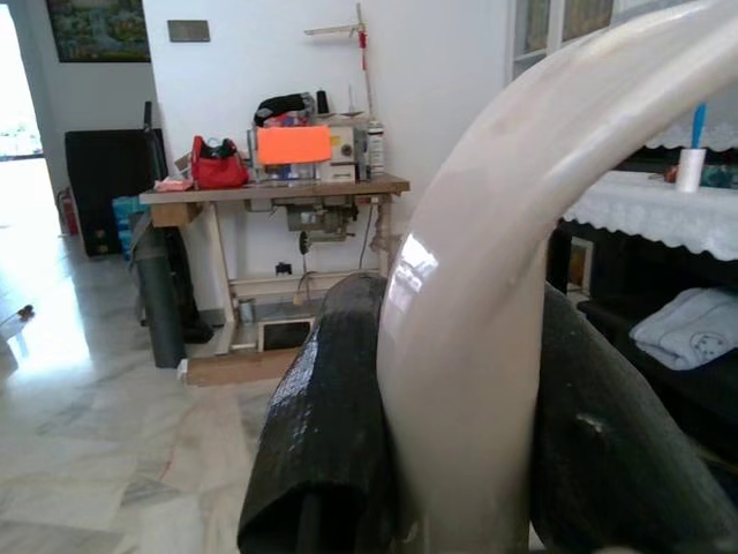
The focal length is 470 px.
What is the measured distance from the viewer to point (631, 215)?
1.044 m

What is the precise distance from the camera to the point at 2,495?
3.739 feet

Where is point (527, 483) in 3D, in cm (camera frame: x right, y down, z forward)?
(2.1, 2.8, 6.2)

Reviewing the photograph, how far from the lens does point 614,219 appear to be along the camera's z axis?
1090mm

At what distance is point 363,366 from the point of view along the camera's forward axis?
0.211 feet

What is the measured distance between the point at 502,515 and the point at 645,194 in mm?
1144

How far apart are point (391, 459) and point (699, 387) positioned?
99.1cm

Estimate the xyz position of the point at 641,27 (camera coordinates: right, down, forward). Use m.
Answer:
(0.039, -0.035, 0.067)

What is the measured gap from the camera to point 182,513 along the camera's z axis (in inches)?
41.94

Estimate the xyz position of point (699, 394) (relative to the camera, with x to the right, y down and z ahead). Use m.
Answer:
(0.593, 0.227, 0.843)

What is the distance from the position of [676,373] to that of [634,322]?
0.146 metres

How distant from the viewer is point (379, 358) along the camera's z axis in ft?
0.202

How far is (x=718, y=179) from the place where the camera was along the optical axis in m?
1.025

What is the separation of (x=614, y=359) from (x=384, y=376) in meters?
0.033

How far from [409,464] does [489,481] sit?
1.0cm

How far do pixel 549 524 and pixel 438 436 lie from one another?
0.018 m

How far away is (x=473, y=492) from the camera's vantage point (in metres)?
0.060

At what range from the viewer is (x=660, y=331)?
896 mm
